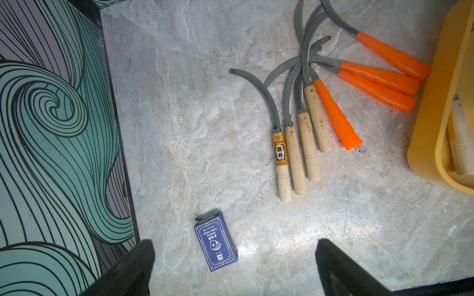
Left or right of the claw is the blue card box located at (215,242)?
left
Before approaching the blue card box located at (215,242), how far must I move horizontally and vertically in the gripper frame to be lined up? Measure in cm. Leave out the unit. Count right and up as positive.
-3.7, -21.6
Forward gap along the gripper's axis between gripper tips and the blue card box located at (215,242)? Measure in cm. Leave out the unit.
15.8
